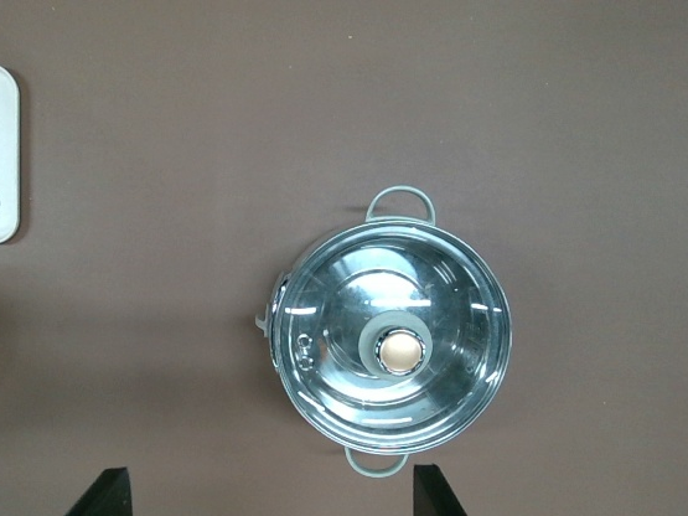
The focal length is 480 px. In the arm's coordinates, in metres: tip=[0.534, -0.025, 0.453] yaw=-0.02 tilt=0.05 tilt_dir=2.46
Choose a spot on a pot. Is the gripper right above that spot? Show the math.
Pot: at (384, 325)
Going straight down, the gripper lands at: (303, 327)
Offset right in the picture ~ 0.079 m
Offset up in the picture ~ 0.011 m
Picture right, in the arm's axes = (cos(yaw), sin(yaw)) = (cos(-0.02), sin(-0.02)) = (1.000, -0.020)
Picture up, in the arm's axes = (-sin(yaw), cos(yaw)) = (0.020, 1.000)
Move = offset right * picture right + offset up * picture up = 0.079 * (1.000, -0.020) + 0.011 * (0.020, 1.000) = (0.079, 0.009) m
Target = tip + move = (0.534, -0.025) + (0.079, 0.009) = (0.613, -0.016) m
Length of the move = sqrt(0.079**2 + 0.009**2) = 0.080 m
Lined up (within 0.02 m)? 0.080 >= 0.02, so no
